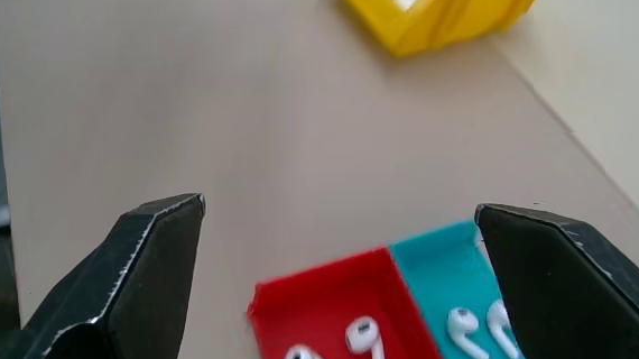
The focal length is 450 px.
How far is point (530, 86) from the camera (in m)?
0.370
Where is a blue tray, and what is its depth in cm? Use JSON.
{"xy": [436, 265], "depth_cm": 26.1}
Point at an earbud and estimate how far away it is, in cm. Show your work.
Position in the image: (461, 323)
Edge pixels: (457, 307), (473, 358)
Size in pixels = √((473 − 457)² + (358 − 307)²) = 53 px
Actual size ≈ 2.7 cm
Depth = focal length × actual size ÷ size in pixels = 450 × 2.7 ÷ 53 = 22.9 cm
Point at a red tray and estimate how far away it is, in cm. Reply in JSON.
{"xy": [307, 309], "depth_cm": 23.4}
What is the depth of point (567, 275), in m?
0.070
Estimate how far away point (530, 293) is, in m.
0.081
